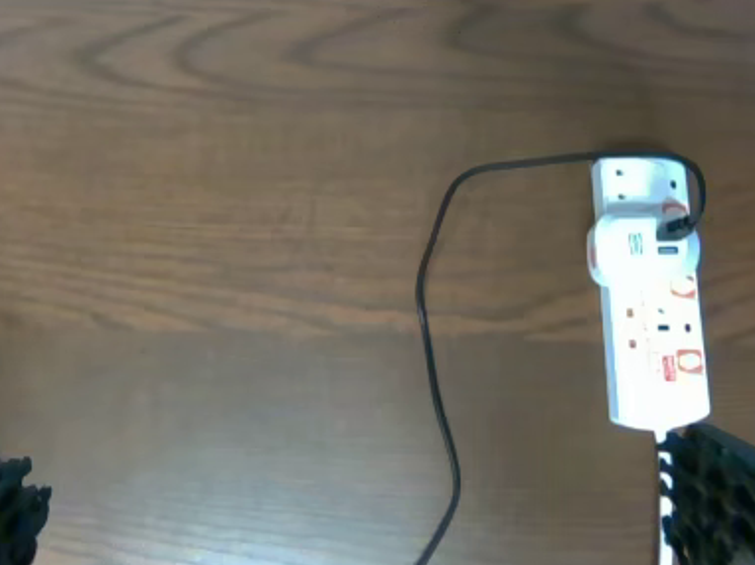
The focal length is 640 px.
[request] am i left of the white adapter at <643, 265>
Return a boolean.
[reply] true
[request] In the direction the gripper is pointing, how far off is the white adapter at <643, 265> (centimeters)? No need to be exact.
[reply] 33 centimeters
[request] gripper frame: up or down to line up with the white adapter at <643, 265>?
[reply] down
